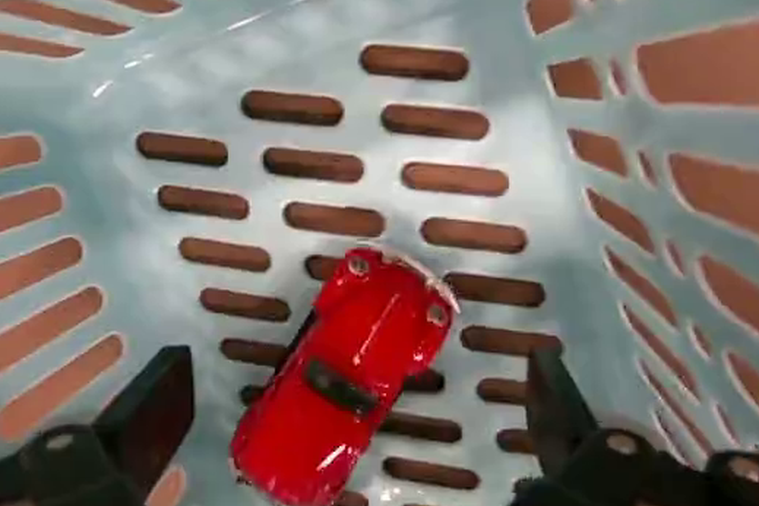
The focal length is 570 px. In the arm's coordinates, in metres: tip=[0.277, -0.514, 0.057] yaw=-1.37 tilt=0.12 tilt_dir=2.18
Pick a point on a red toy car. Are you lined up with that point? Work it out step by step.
Red toy car: at (340, 378)
Going straight down, the gripper lands at: (375, 326)
Offset right in the picture ~ -0.011 m
Offset up in the picture ~ -0.015 m
Picture right, in the arm's axes = (cos(yaw), sin(yaw)) = (cos(-1.37), sin(-1.37)) = (0.199, -0.980)
Picture up, in the arm's axes = (-sin(yaw), cos(yaw)) = (0.980, 0.199)
Move = offset right * picture right + offset up * picture up = -0.011 * (0.199, -0.980) + (-0.015) * (0.980, 0.199) = (-0.017, 0.008) m
New position = tip + move = (0.277, -0.514) + (-0.017, 0.008) = (0.260, -0.506) m
Distance to move = sqrt((-0.017)**2 + 0.008**2) = 0.019 m
Lined up (within 0.02 m)? 0.019 < 0.02, so yes
